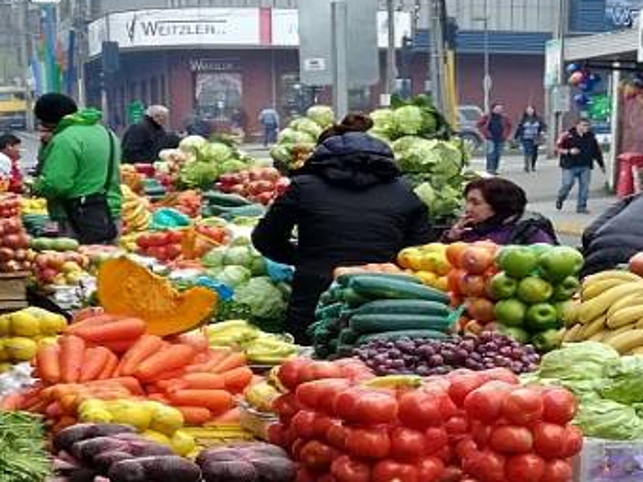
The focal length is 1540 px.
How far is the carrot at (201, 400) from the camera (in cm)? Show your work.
Opposite edges: (167, 398), (237, 401)
True span ≈ 25.5 cm
Apparent span = √((237 - 167)² + (401 - 398)²) = 70 px
Depth = focal length · true span / apparent span = 1540 · 25.5 / 70 = 561.0 cm
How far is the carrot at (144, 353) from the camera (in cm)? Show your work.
Opposite edges: (117, 375), (160, 336)
True span ≈ 22.3 cm
Apparent span = √((160 - 117)² + (375 - 336)²) = 58 px
Depth = focal length · true span / apparent span = 1540 · 22.3 / 58 = 592.1 cm
